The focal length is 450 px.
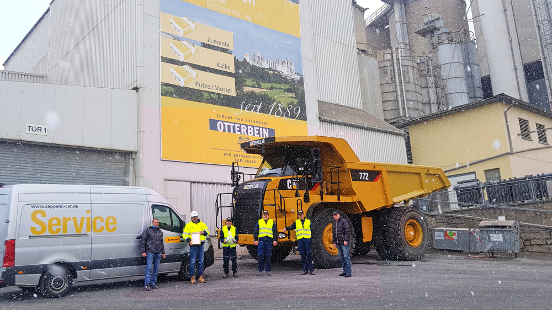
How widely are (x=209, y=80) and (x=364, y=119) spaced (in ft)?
33.7

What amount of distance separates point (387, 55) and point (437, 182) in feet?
70.2

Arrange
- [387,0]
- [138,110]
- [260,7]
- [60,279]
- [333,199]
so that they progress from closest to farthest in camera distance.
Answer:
[60,279]
[333,199]
[138,110]
[260,7]
[387,0]

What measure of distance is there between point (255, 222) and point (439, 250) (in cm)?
913

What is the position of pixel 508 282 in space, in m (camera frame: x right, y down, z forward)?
(4.40, 2.42, 8.59)

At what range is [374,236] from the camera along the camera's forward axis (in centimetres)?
1324

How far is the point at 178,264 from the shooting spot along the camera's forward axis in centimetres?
1028

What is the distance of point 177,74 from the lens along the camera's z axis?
1738 cm

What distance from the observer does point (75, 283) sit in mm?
10242

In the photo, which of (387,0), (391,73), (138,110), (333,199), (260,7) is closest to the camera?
(333,199)

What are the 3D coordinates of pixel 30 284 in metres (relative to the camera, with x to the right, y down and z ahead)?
(-4.38, 2.31, 8.09)

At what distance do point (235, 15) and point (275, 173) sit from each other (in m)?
10.5

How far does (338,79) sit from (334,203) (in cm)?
1484

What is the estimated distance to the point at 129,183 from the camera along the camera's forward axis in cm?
1641

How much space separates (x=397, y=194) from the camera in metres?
13.3

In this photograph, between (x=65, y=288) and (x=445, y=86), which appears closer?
(x=65, y=288)

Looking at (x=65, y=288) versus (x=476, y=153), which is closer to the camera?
(x=65, y=288)

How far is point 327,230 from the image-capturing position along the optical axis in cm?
1141

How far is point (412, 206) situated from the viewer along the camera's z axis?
44.9ft

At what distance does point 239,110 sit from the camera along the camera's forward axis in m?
19.0

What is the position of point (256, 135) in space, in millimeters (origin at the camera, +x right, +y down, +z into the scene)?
(-809, -809, 19250)

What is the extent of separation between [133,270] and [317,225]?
440cm

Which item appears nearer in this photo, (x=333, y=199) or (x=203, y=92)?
(x=333, y=199)
